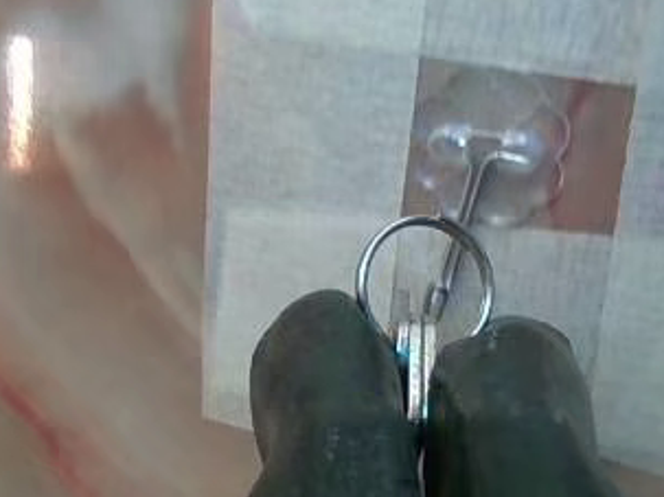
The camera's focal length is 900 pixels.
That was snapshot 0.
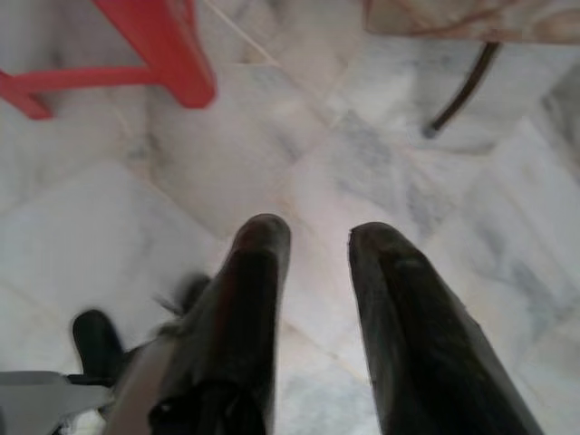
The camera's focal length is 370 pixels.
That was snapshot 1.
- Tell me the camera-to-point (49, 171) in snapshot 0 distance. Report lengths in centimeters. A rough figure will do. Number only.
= 15
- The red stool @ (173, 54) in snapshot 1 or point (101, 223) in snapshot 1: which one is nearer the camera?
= red stool @ (173, 54) in snapshot 1
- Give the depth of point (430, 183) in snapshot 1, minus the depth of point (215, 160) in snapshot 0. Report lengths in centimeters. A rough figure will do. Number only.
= 54
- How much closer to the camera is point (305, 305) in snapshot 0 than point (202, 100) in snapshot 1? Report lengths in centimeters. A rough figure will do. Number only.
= 52
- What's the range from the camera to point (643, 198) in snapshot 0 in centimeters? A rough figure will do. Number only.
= 12
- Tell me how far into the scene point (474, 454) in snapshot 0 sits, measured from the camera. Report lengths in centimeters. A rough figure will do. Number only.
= 7
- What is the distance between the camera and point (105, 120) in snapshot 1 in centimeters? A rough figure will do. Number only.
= 64
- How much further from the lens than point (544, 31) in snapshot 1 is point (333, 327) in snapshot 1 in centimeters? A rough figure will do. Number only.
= 22
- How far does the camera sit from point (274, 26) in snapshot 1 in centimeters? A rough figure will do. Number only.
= 67
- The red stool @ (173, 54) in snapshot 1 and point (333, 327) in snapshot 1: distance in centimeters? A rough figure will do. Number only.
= 51
